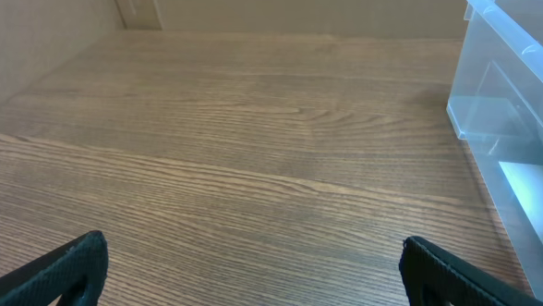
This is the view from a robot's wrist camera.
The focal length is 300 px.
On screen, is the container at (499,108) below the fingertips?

No.

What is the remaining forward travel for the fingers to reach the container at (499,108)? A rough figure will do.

0.17 m in the pointing direction.

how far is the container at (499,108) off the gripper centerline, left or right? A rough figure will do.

0.20 m to the right to line up with the container at (499,108).

